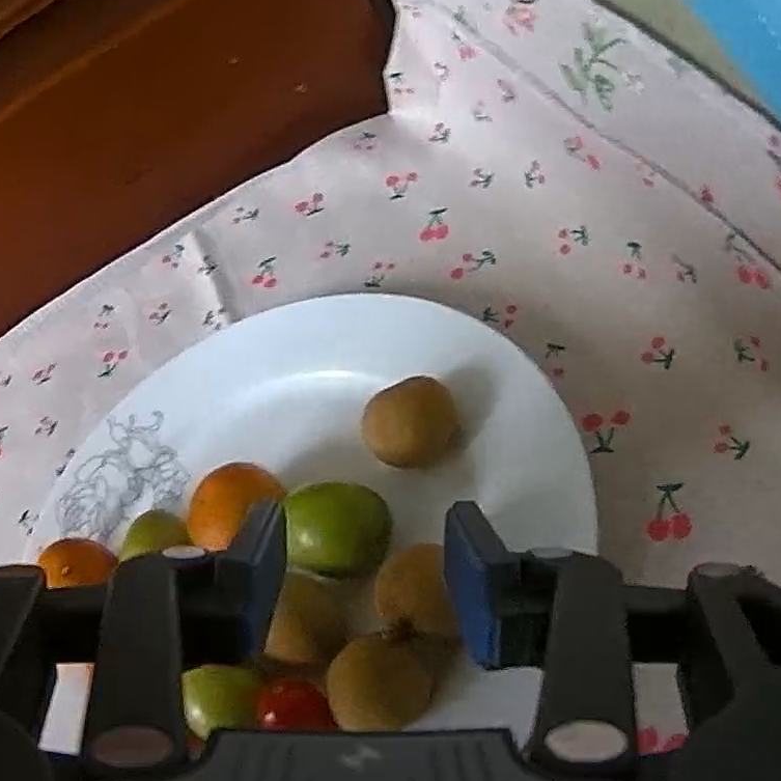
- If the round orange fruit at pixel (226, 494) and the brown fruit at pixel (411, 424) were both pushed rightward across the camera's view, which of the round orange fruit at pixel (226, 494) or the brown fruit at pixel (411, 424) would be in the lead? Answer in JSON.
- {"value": "the brown fruit"}
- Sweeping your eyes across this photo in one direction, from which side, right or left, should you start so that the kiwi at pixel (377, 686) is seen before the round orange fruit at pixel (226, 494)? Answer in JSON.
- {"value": "right"}
